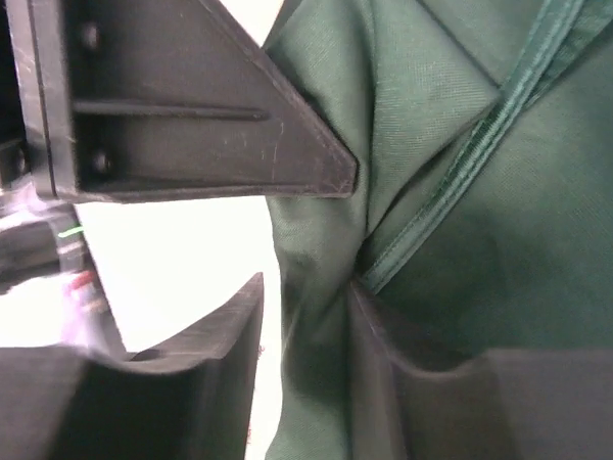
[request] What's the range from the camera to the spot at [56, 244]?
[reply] It's 16.5 inches away.
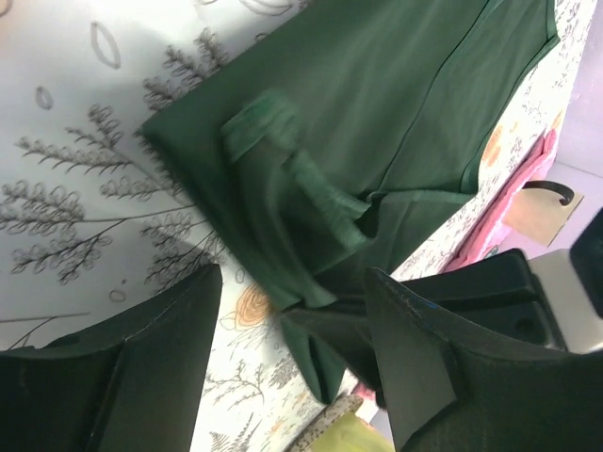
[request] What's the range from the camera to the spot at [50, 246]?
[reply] It's 3.8 inches away.
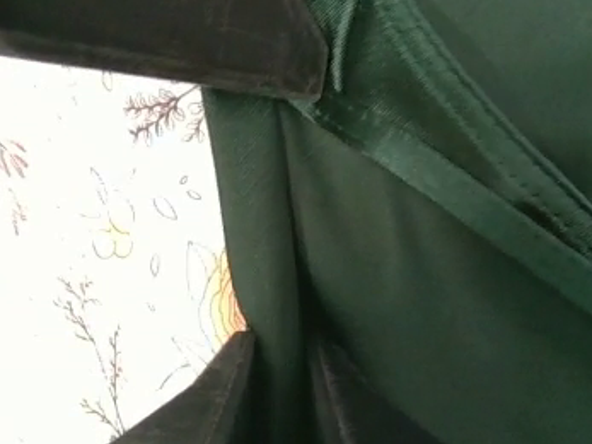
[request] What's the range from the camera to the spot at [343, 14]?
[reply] It's 5.7 inches away.
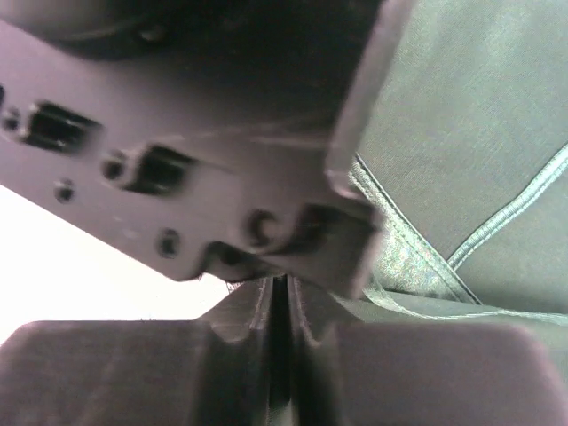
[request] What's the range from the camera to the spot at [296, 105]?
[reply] It's 1.3 inches away.
